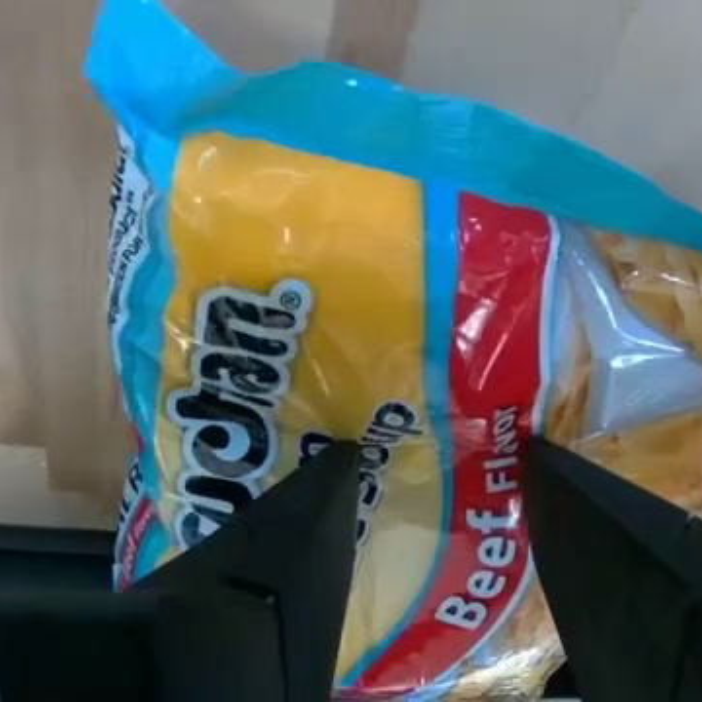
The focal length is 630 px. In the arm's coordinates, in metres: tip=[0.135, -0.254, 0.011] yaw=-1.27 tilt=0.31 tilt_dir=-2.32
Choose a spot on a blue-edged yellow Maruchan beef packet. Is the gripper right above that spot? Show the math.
Blue-edged yellow Maruchan beef packet: at (412, 371)
Going straight down, the gripper lands at: (436, 466)
Offset right in the picture ~ -0.006 m
Offset up in the picture ~ 0.025 m
Picture right, in the arm's axes = (cos(yaw), sin(yaw)) = (cos(-1.27), sin(-1.27)) = (0.296, -0.955)
Picture up, in the arm's axes = (-sin(yaw), cos(yaw)) = (0.955, 0.296)
Move = offset right * picture right + offset up * picture up = -0.006 * (0.296, -0.955) + 0.025 * (0.955, 0.296) = (0.022, 0.013) m
Goal = tip + move = (0.135, -0.254) + (0.022, 0.013) = (0.157, -0.241) m
Distance to move = sqrt(0.022**2 + 0.013**2) = 0.026 m
Lined up (within 0.02 m)? 0.026 >= 0.02, so no
